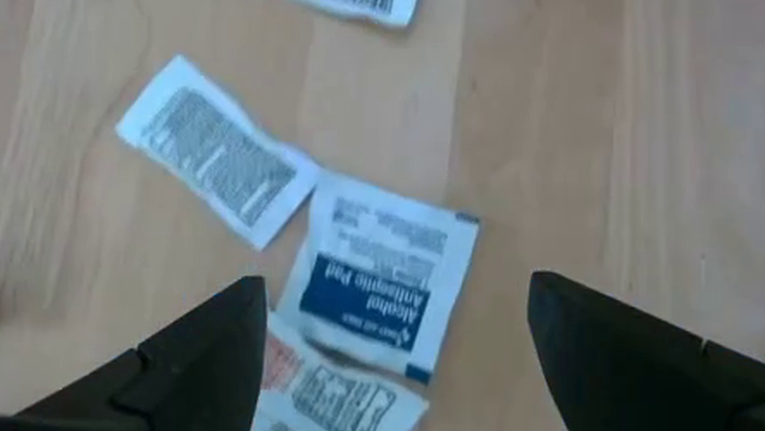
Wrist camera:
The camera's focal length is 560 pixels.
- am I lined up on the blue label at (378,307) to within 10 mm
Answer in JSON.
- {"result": false}
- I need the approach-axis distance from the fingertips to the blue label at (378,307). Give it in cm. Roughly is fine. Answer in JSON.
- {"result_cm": 4}
